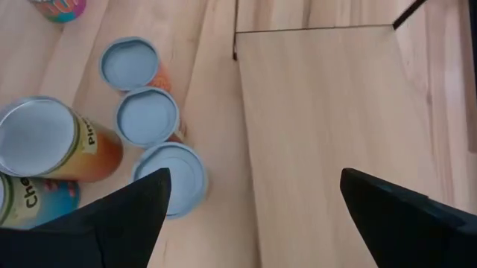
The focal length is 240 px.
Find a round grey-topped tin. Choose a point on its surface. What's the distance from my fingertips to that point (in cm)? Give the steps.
Where the fingertips would meet: pixel (260, 176), depth ~ 10.9 cm
Round grey-topped tin: pixel (171, 155), depth ~ 21.4 cm
Forward = object depth - fingertip depth = 21.4 - 10.9 = 10.5 cm
Right of the fingertips ~ -6.8 cm
Down from the fingertips ~ -0.1 cm
Straight-line distance = sqrt(forward**2 + right**2 + down**2) = sqrt(10.5**2 + (-6.8)**2 + (-0.1)**2) = 12.5 cm
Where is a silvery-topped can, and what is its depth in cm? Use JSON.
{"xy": [60, 10], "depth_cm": 31.1}
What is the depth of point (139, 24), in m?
0.333
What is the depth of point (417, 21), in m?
0.356
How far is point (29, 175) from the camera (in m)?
0.188
